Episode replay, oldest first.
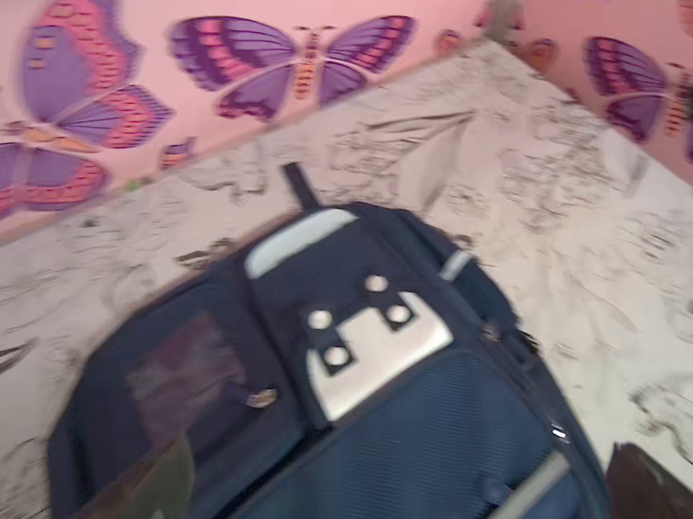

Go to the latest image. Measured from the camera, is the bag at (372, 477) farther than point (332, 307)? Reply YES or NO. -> NO
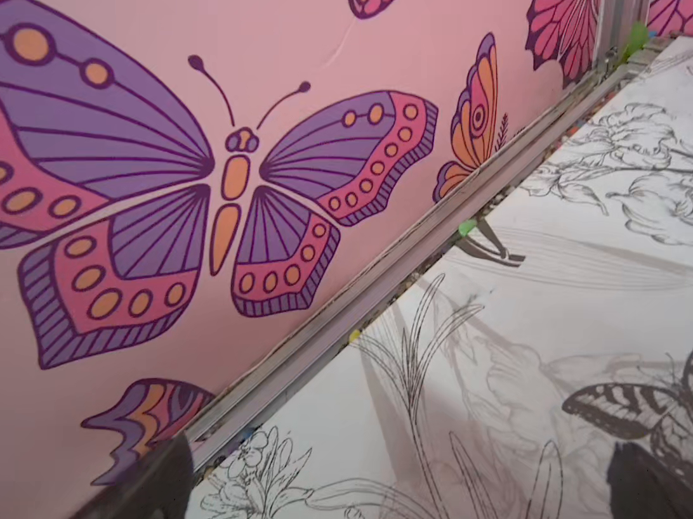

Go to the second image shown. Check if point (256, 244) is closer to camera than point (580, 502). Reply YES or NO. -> NO
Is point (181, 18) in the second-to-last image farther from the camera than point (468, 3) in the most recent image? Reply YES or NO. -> YES
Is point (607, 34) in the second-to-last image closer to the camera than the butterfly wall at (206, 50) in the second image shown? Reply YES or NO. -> NO
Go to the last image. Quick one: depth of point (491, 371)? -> 7.9 inches
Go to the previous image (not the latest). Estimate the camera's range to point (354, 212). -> 16.9 inches
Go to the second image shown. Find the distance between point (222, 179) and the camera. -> 9.0 inches
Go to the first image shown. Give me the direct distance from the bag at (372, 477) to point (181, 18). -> 18.8 inches
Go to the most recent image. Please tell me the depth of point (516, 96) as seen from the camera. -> 13.9 inches
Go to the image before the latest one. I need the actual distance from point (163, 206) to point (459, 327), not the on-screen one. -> 15.3 inches
